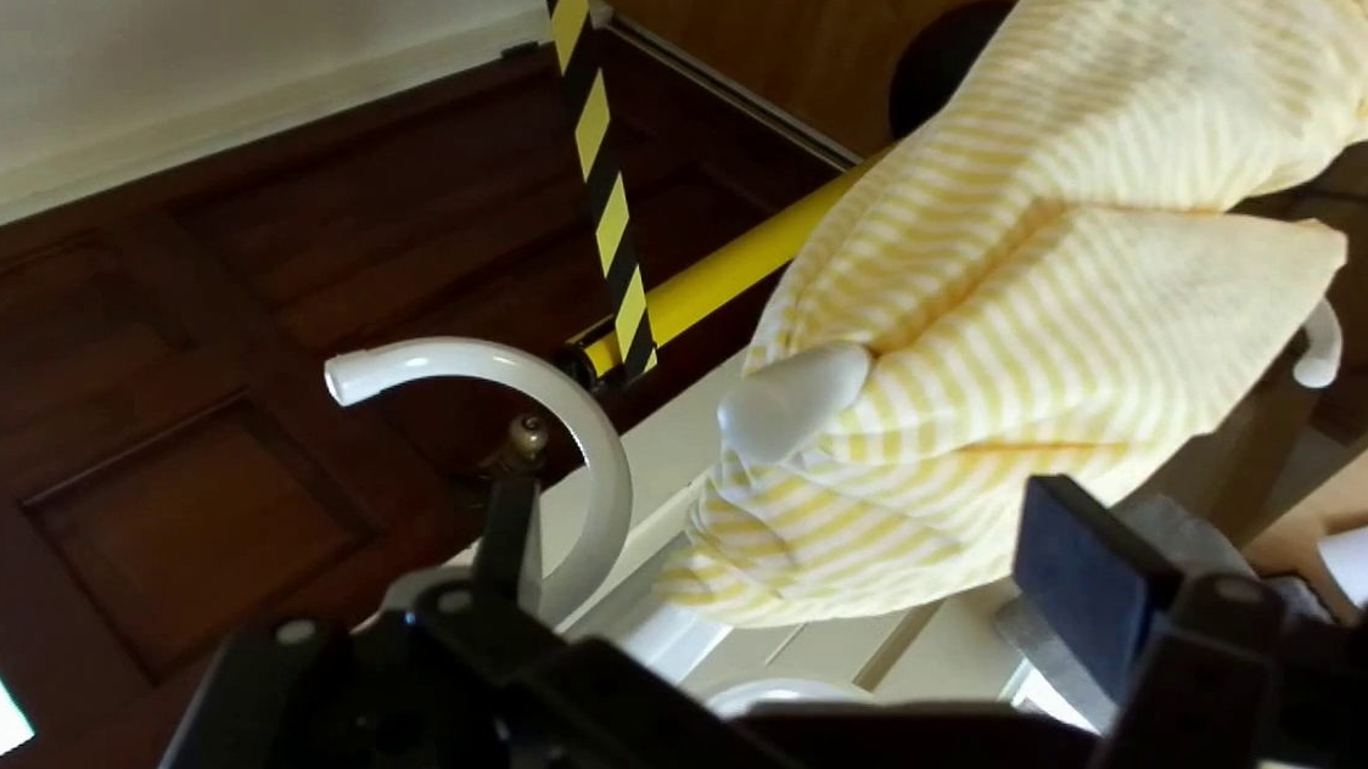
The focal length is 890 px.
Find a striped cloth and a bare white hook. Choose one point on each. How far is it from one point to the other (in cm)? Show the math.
Striped cloth: at (1049, 331), depth: about 20.8 cm
Bare white hook: at (598, 464), depth: about 33.4 cm
Difference in the image plane: about 11.5 cm
Depth difference = 33.4 - 20.8 = 12.6 cm
Distance = sqrt(difference in the image plane^2 + depth difference^2) = sqrt(11.5^2 + 12.6^2) = 17.1 cm
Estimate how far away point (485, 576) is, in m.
0.124
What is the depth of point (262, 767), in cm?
8.6
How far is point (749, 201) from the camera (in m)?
1.675
